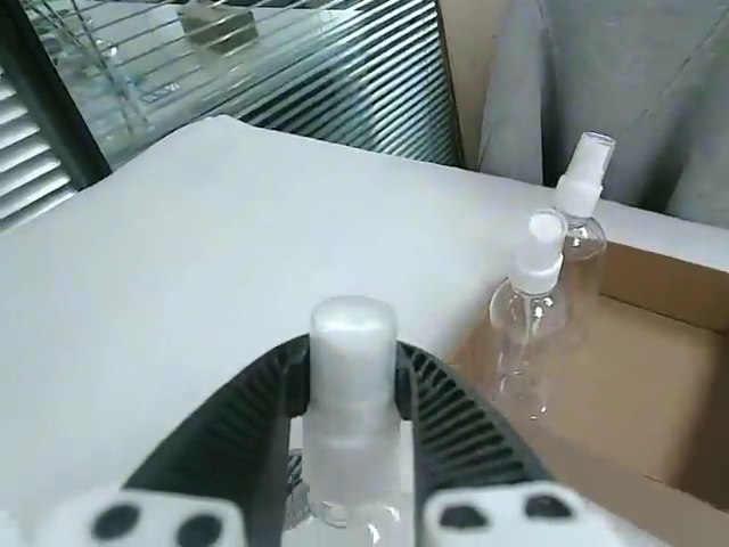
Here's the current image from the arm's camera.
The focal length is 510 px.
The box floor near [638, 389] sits 31.5 cm from the camera.
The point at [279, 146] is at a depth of 62.8 cm.
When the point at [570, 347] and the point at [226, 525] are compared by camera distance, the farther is the point at [570, 347].
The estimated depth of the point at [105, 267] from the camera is 49.2 cm.
